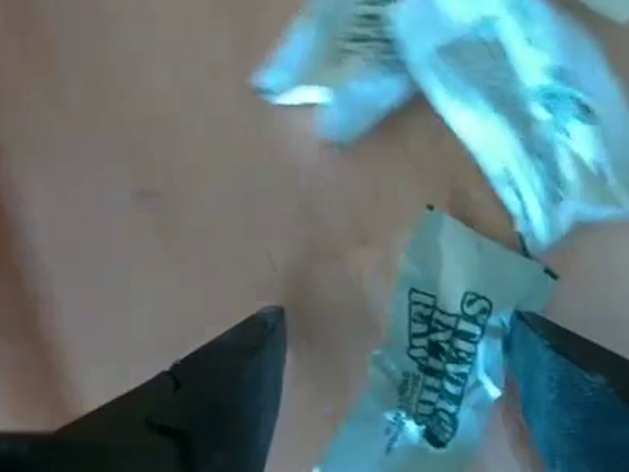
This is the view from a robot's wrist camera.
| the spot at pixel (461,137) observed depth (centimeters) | 10.6 |
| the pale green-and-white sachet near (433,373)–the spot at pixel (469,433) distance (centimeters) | 1.5 |
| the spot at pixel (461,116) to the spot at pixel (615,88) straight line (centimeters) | 3.6 |
